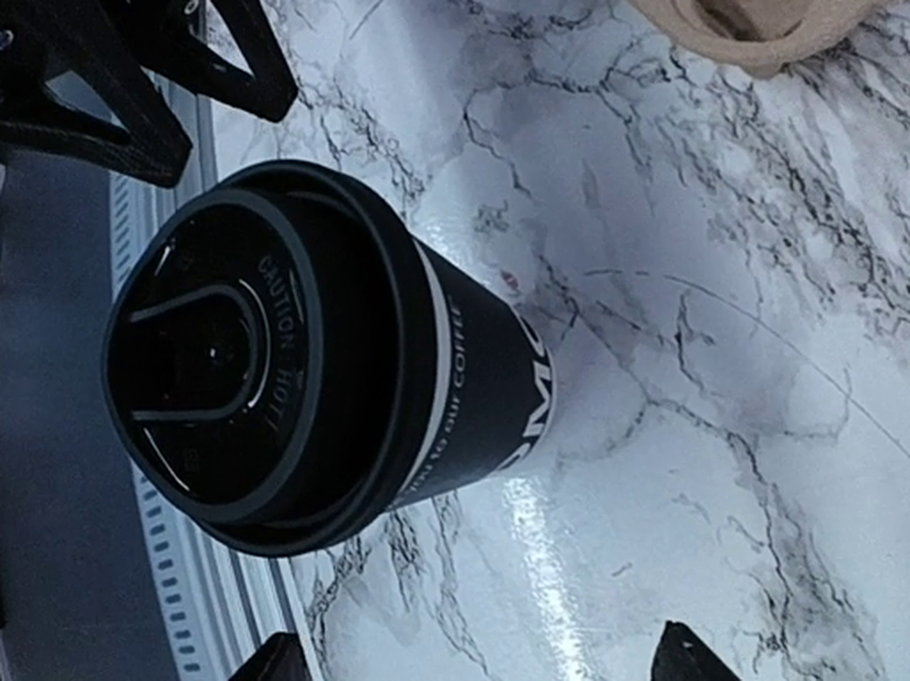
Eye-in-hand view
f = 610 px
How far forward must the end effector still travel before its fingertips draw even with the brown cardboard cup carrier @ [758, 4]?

17.0 cm

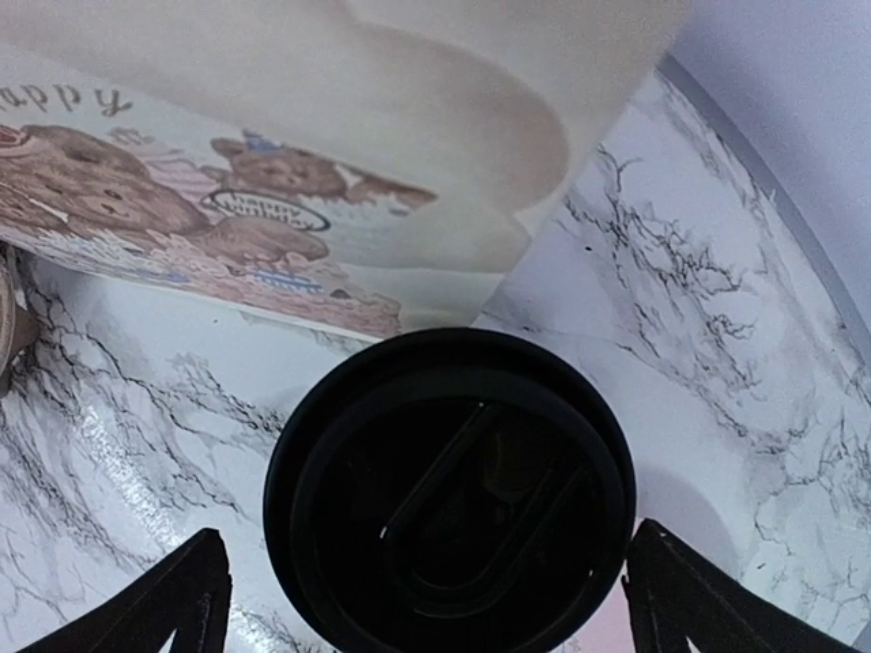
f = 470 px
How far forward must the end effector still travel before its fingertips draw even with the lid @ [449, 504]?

1.1 cm

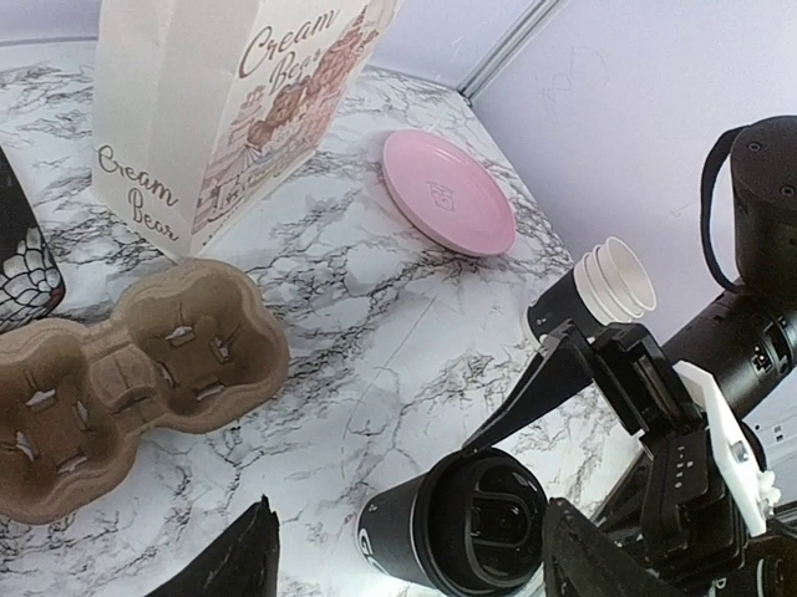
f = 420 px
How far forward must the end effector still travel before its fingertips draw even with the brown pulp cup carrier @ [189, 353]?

16.4 cm

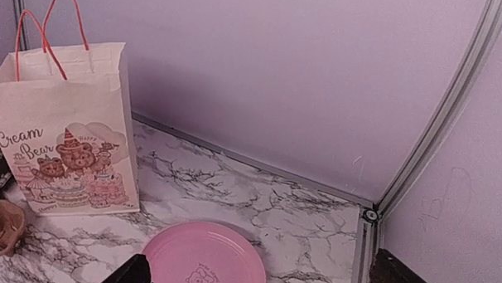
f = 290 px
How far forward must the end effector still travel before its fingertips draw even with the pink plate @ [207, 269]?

21.0 cm

